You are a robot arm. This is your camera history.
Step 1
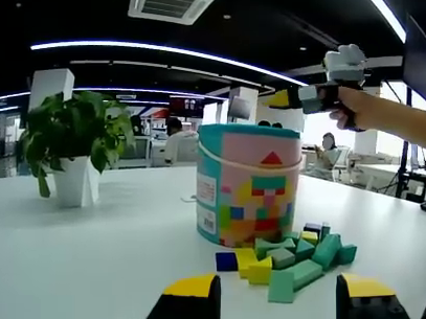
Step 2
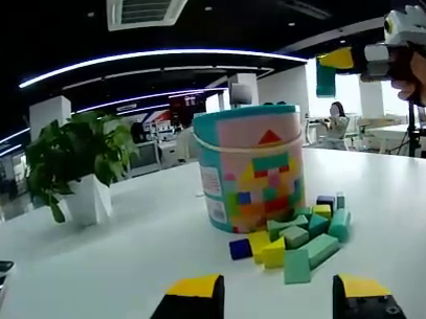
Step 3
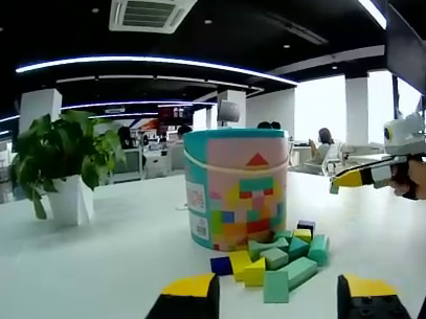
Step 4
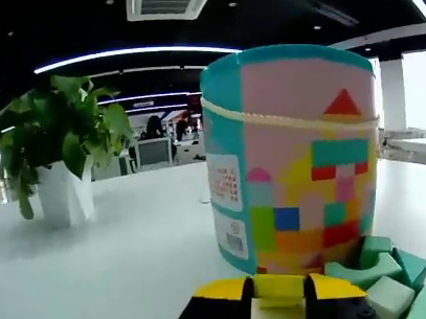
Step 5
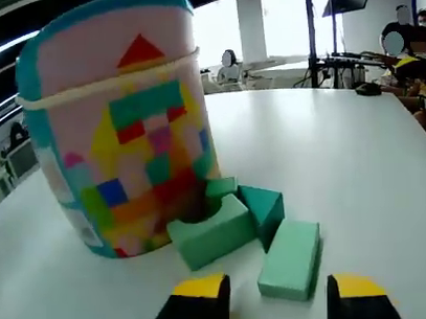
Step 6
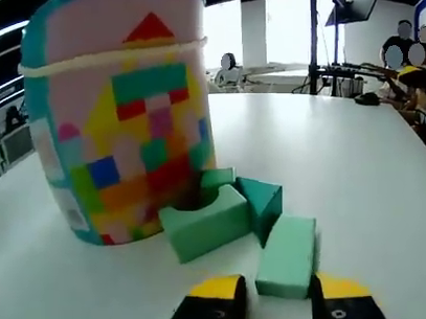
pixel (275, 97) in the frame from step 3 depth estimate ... 5.9 m
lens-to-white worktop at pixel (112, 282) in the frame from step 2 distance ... 0.3 m
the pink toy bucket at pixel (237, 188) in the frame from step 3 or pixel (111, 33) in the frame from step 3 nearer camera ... the pink toy bucket at pixel (237, 188) in the frame from step 3
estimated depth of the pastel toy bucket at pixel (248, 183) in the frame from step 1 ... 0.3 m
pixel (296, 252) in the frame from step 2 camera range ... 0.2 m
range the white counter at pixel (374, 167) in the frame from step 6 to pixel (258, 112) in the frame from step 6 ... 0.3 m
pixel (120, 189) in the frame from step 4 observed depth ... 0.7 m
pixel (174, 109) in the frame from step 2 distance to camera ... 3.6 m
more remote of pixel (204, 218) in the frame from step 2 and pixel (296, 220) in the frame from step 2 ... pixel (204, 218) in the frame from step 2
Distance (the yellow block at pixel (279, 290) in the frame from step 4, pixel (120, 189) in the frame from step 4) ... 0.7 m
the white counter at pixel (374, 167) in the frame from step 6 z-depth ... 0.2 m
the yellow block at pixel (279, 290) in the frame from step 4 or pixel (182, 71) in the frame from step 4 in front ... the yellow block at pixel (279, 290) in the frame from step 4
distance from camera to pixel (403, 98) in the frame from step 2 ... 0.2 m
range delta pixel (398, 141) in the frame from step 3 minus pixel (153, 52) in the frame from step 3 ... -3.7 m
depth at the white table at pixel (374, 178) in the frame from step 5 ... 0.2 m
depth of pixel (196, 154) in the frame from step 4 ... 3.0 m
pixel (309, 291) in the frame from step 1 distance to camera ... 0.2 m
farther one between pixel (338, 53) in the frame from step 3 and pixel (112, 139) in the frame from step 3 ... pixel (338, 53) in the frame from step 3
